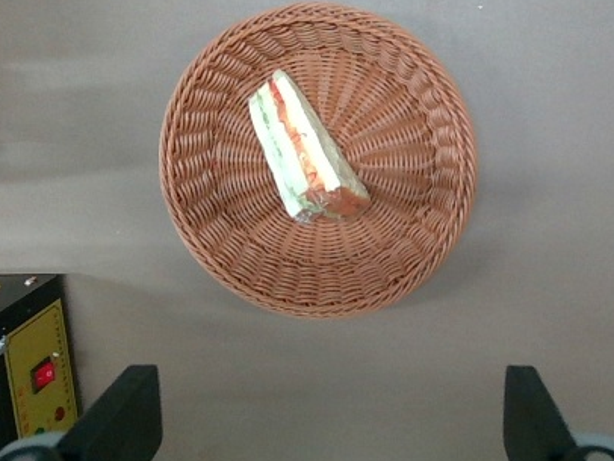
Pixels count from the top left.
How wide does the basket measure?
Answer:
The basket: about 292 millimetres.
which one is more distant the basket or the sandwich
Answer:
The more distant is the basket.
